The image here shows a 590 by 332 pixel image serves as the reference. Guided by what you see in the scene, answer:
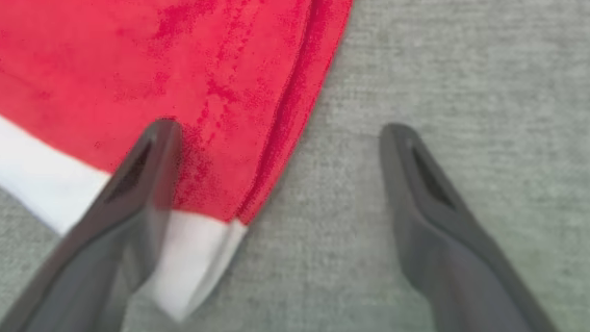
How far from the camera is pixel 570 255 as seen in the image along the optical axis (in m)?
0.087

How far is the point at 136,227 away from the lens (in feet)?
0.270

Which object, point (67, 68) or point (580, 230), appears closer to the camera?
point (580, 230)

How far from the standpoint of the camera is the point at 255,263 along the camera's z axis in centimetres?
9.8

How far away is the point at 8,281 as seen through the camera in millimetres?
109

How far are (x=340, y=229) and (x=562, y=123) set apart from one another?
4.4 centimetres

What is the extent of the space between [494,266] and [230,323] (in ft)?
0.158

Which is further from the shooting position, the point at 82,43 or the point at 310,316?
the point at 82,43

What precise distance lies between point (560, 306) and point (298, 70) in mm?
63

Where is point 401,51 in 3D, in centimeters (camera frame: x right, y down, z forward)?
(2.1, -2.3, 10.0)

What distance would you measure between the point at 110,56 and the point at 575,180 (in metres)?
0.098

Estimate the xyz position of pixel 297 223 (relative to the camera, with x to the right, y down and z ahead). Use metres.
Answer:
(0.000, 0.010, 0.098)

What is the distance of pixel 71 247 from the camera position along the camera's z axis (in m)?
0.077

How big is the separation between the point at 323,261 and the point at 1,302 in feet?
0.227

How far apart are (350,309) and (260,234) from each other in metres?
0.021

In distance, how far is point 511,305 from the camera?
0.230 feet

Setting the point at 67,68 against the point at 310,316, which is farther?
the point at 67,68

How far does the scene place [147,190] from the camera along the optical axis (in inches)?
3.42

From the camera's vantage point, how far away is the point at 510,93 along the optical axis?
0.308 feet

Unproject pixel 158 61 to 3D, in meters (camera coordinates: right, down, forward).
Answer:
(-0.030, -0.023, 0.112)

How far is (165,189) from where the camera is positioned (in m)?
0.094
